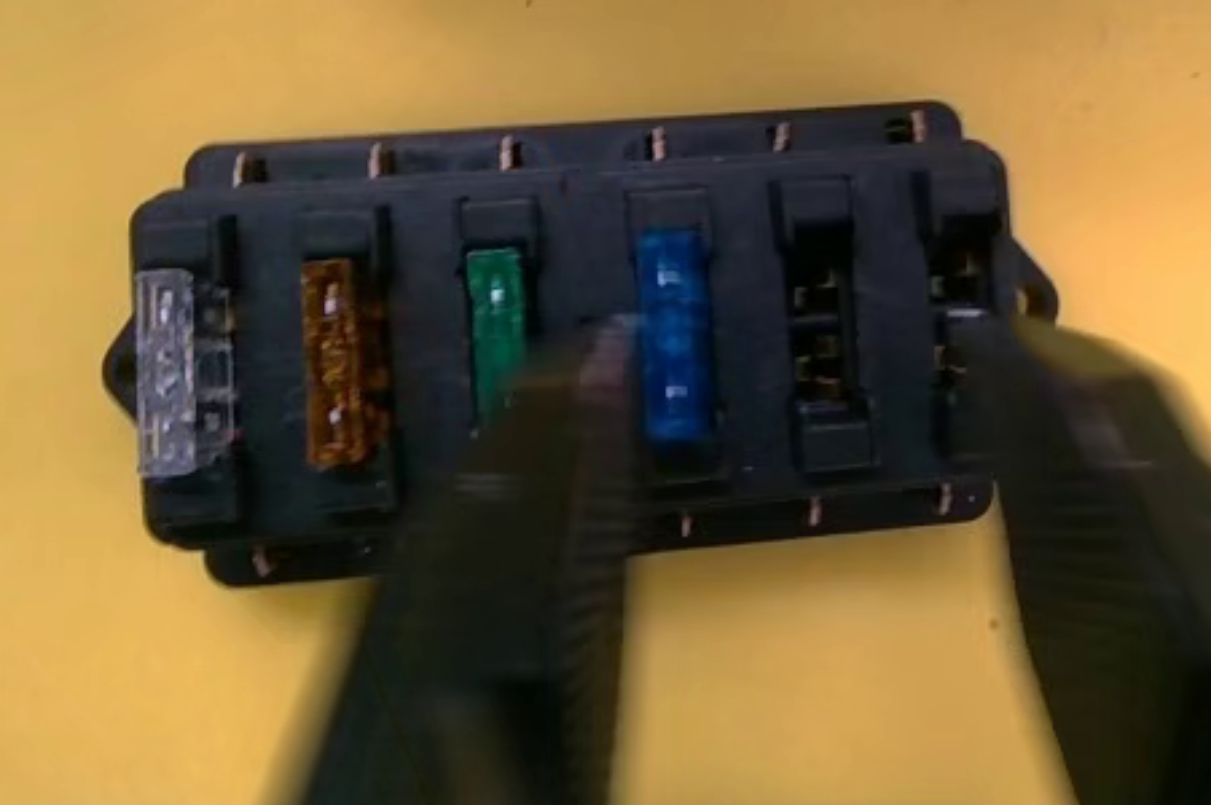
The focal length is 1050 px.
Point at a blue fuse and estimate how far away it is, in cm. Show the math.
Pixel: (675, 344)
Edge pixels: (670, 232), (681, 441)
Size in pixels = sqrt((681 - 670)^2 + (441 - 232)^2) = 209 px
Physical size ≈ 2.2 cm
Distance from the camera = focal length * physical size / size in pixels = 1050 * 2.2 / 209 = 11.1 cm
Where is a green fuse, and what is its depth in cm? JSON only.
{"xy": [490, 269], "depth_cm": 10.9}
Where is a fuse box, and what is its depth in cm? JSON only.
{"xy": [342, 296], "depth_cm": 10.8}
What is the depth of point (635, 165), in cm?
11.5
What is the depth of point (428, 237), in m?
0.111
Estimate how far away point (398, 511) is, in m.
0.110
